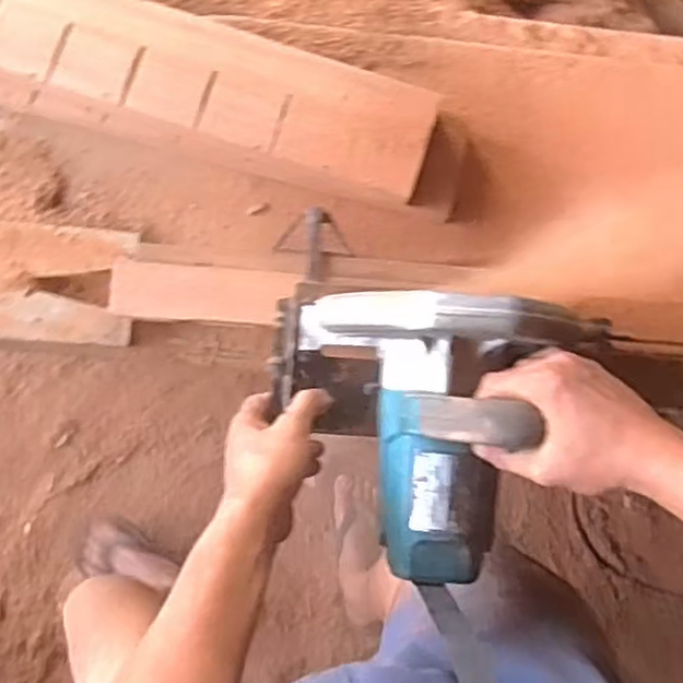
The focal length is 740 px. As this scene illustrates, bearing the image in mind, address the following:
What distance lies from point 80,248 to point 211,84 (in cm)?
21.2

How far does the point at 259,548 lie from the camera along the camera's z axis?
0.526 meters

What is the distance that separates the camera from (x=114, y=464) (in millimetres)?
1352

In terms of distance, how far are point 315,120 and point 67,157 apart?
27.0 cm

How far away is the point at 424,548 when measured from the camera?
1.881 ft

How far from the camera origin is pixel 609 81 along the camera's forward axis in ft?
2.671

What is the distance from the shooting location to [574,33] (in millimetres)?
833

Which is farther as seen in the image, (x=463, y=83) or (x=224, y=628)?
(x=463, y=83)

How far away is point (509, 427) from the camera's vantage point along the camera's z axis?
19.86 inches

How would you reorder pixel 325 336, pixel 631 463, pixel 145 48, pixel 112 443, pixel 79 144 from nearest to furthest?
pixel 631 463, pixel 325 336, pixel 145 48, pixel 79 144, pixel 112 443

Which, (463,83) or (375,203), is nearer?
(375,203)

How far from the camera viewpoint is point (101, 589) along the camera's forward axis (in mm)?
780

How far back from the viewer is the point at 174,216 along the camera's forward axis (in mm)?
776

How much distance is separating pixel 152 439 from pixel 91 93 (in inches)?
30.88

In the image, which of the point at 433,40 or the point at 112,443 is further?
the point at 112,443

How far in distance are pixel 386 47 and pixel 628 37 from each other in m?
0.294

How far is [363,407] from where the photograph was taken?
0.658m

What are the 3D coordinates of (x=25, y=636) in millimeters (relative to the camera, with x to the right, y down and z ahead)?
(-545, 504, 1314)

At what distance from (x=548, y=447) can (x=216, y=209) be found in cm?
43.6

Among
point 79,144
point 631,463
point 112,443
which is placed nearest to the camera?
point 631,463

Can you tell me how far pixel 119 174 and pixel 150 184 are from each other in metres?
0.033

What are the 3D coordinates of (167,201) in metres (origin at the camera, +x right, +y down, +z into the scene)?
(-0.183, -0.149, 0.776)

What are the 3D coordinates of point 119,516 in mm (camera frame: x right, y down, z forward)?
(-390, 303, 1328)
